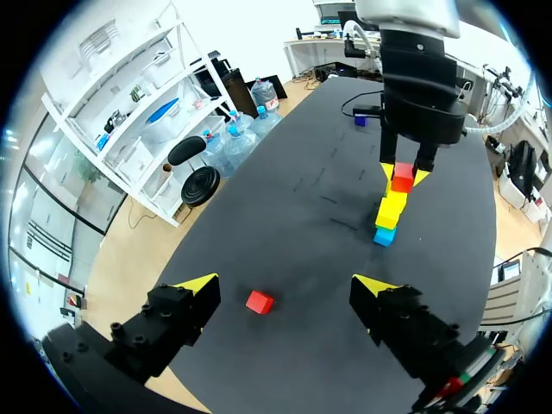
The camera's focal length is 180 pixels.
nearest to cam (the point at (410,264)|the point at (241,228)):
The point at (410,264)
camera depth of the point at (331,134):
442 mm
depth reading for the point at (342,147):
408 mm
